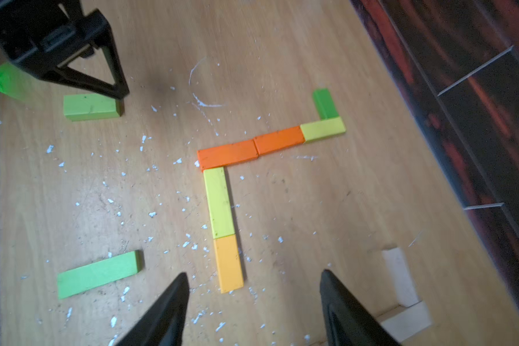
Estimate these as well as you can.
How far must I translate sideways so my jaws align with the yellow-orange block at column 229, row 263? Answer in mm. Answer: 27 left
How far must I translate sideways so my jaws align with the dark green block at column 324, row 103? Answer in mm. Answer: 139 right
How far must I translate sideways so my jaws align with the long yellow block at column 219, row 201? Answer in mm. Answer: 44 left
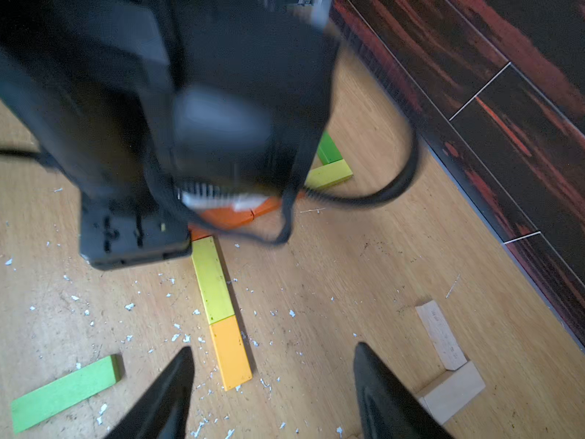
How far must I translate sideways so my jaws align with the yellow plank at column 213, row 281? Answer in mm. Answer: 63 left
How far must I translate sideways so my jaws align with the yellow-orange plank at column 230, row 357? Answer in mm. Answer: 40 left
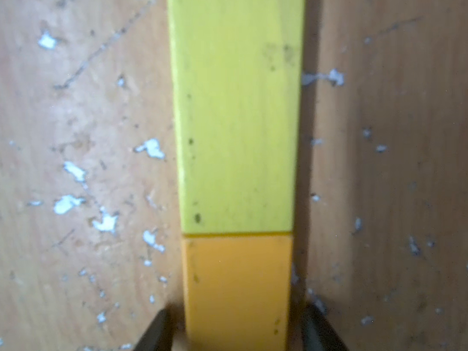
How far must I translate sideways so my jaws align with the yellow plank at column 237, row 82? Answer in mm. Answer: 1 right
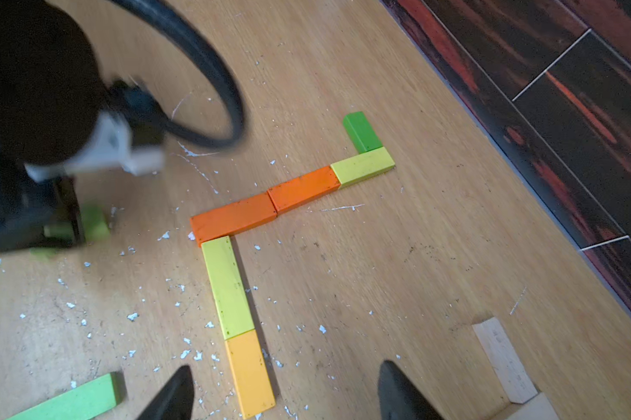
How far must I translate sideways so my jaws align with the loose green block at column 58, row 413? Answer in mm. Answer: 168 left
